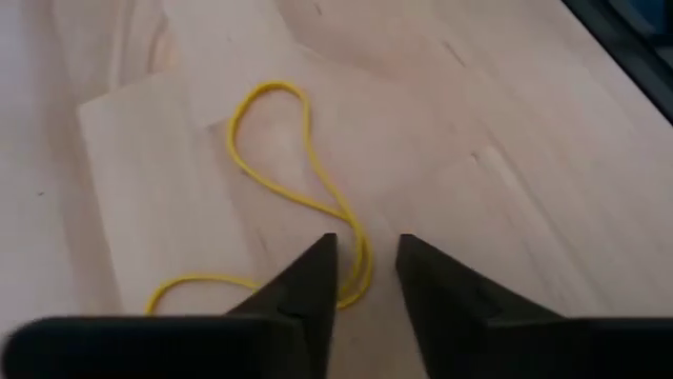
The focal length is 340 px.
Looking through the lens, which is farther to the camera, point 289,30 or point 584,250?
point 289,30

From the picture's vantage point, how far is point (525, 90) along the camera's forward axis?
0.350 ft

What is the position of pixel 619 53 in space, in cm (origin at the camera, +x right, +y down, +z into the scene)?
(8.9, -4.4, 10.7)

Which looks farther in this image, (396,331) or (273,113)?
(273,113)

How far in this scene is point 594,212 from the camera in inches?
3.75

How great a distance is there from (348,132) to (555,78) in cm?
6.8

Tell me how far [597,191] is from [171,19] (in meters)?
0.16

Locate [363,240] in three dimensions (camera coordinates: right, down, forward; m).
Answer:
(0.007, 0.014, 0.100)

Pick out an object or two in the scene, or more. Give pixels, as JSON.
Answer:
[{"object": "yellow rubber band", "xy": [276, 180]}]

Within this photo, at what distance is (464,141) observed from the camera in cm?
10.4

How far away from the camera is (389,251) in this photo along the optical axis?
0.10 meters

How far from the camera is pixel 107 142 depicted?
117mm

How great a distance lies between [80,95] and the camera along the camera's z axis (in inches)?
4.85

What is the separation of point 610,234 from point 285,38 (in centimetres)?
11.9

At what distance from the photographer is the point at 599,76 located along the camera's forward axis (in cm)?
10.5

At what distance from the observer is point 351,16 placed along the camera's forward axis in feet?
0.39

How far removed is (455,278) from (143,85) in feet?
0.40
